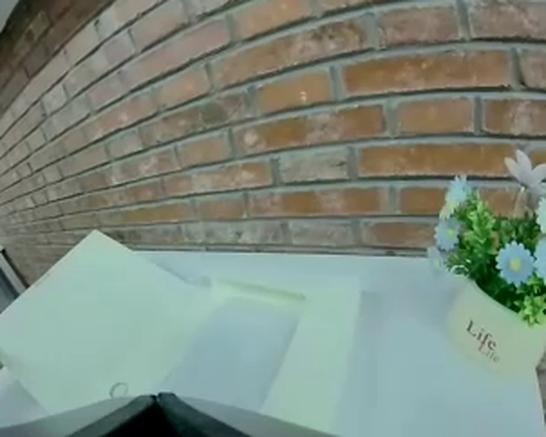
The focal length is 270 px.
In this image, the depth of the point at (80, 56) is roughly 45.6 cm.
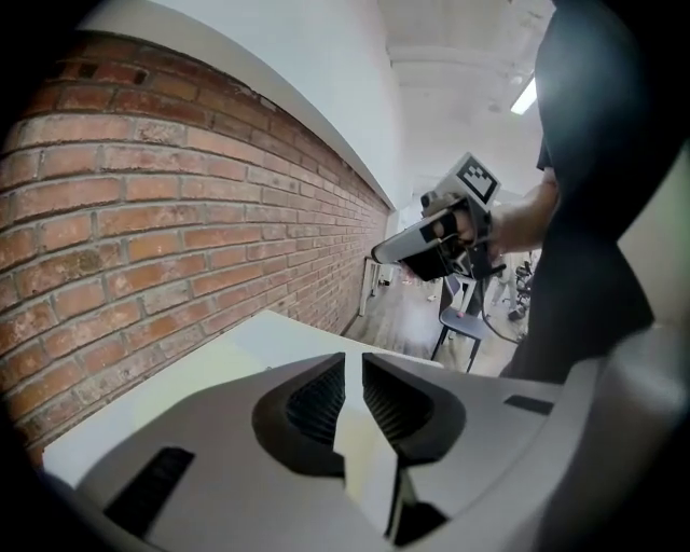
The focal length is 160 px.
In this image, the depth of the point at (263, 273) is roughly 52.9 cm.
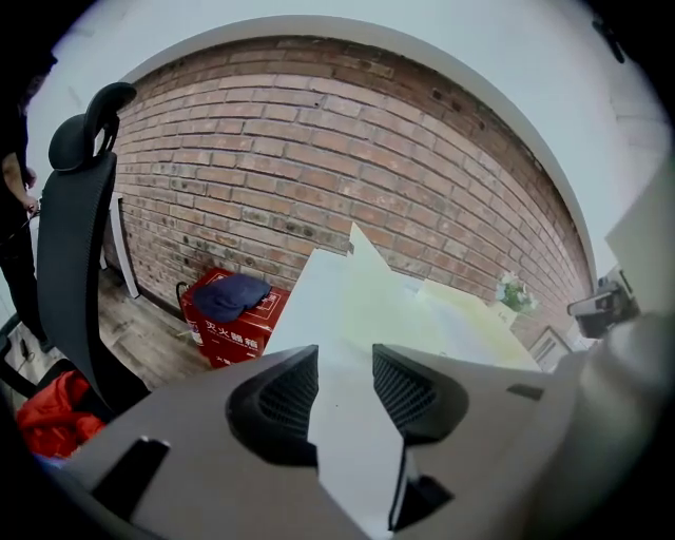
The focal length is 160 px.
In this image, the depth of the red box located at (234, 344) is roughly 49.9 cm.
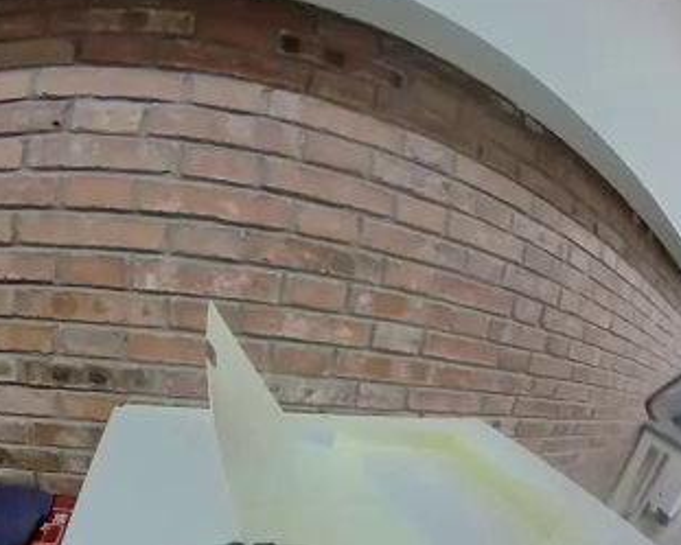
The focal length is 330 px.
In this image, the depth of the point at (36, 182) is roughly 38.5 cm.
